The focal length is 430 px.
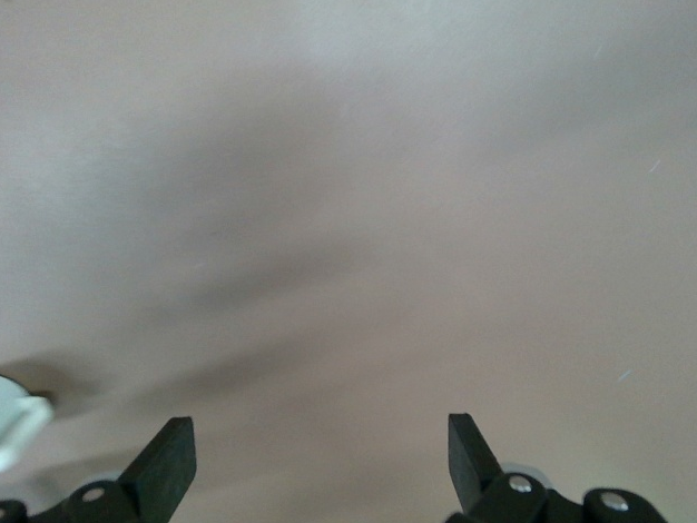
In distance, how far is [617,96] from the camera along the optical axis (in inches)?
13.14

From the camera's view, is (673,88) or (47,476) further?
(47,476)

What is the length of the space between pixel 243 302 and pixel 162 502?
0.956ft

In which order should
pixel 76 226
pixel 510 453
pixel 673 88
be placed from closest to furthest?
pixel 673 88 → pixel 76 226 → pixel 510 453

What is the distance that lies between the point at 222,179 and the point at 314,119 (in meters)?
0.092

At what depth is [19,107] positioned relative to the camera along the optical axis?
1.091 feet

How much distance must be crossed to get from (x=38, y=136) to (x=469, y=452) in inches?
15.30

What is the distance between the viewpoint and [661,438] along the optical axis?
0.494m

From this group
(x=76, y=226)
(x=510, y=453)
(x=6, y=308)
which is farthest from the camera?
(x=510, y=453)

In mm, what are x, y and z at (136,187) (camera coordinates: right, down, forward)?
(-177, -62, 361)

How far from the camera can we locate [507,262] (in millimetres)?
394

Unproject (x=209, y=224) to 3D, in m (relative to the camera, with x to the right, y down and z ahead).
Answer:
(-0.120, -0.032, 0.375)

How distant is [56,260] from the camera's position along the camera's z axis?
0.388 meters

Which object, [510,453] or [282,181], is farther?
[510,453]

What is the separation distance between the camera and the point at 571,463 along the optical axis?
50.9 centimetres

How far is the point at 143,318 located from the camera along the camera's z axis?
16.36 inches

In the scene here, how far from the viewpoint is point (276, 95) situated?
331 millimetres

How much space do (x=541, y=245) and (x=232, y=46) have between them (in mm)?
306

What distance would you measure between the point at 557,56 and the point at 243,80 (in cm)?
23.8

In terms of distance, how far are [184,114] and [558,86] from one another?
0.955ft

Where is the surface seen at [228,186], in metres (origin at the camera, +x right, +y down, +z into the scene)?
(-0.100, -0.063, 0.361)

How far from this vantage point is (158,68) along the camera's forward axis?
0.322 meters
